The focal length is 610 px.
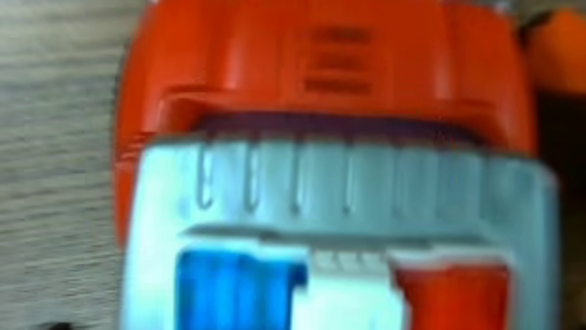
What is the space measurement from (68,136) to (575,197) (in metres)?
0.104

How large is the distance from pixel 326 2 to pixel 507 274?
39mm

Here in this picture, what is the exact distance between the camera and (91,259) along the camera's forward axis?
0.129 metres

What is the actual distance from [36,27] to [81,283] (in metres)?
0.052

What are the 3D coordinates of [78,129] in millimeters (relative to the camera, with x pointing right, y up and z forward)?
(-42, 7, 122)

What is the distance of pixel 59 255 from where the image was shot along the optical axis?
12.9 cm

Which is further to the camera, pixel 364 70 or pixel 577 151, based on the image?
pixel 577 151

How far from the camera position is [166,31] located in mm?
75

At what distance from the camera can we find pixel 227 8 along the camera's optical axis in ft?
0.244

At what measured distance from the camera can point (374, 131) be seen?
0.063m

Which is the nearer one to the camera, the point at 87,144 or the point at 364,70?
the point at 364,70

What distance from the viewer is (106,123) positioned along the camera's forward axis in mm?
122

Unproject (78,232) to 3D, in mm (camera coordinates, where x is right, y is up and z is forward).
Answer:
(-43, -14, 128)

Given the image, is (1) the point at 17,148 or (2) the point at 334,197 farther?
(1) the point at 17,148

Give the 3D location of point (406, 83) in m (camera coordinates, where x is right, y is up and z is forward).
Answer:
(0.012, 0.009, 0.066)

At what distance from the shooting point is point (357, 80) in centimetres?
6.5

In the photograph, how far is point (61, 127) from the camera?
0.122 metres

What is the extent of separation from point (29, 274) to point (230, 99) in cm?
8.6

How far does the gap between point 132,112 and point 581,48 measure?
81 millimetres

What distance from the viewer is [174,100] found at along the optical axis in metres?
0.067
